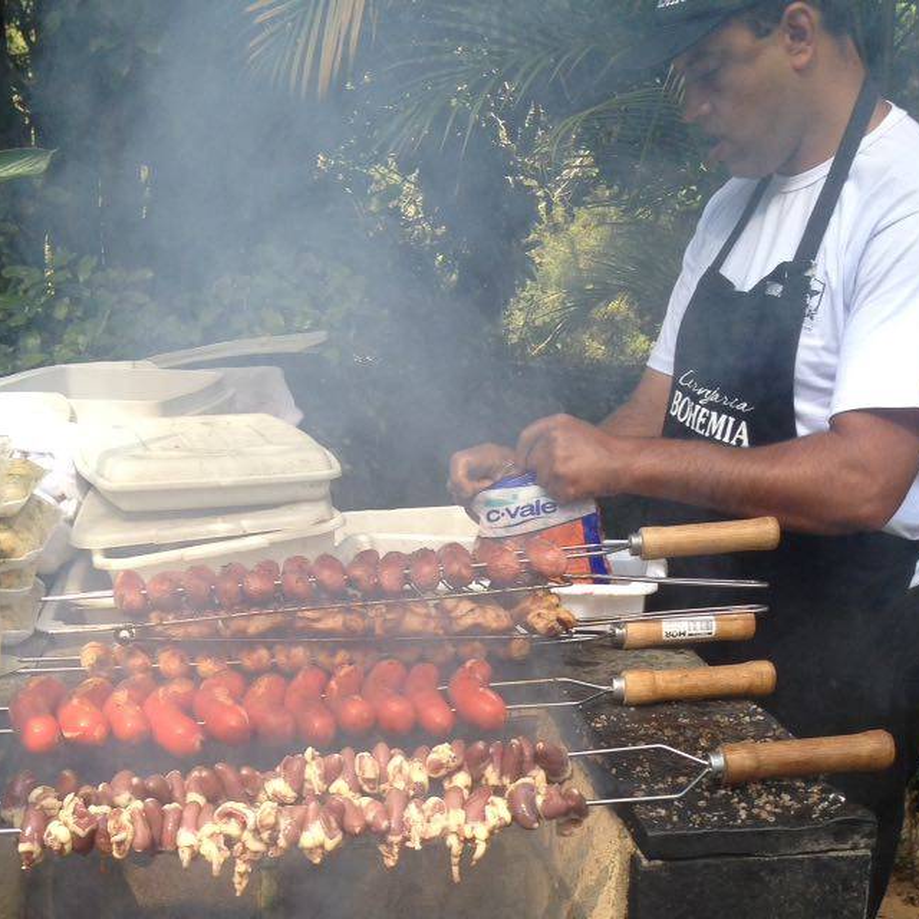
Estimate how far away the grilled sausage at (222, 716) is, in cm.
209.8
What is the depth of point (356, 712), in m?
2.14
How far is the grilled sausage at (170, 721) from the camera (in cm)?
207.2
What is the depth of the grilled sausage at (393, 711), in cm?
214.8
